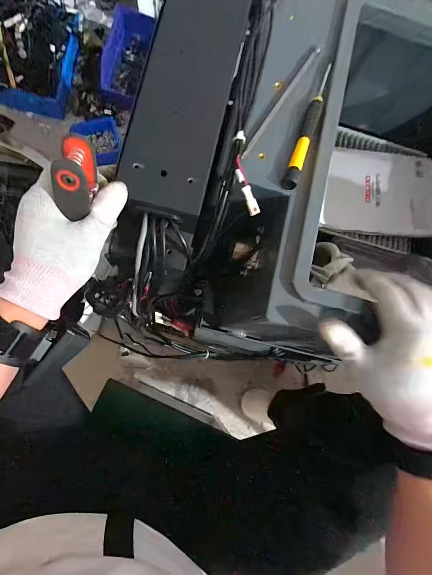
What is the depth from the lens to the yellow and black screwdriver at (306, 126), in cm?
27.6
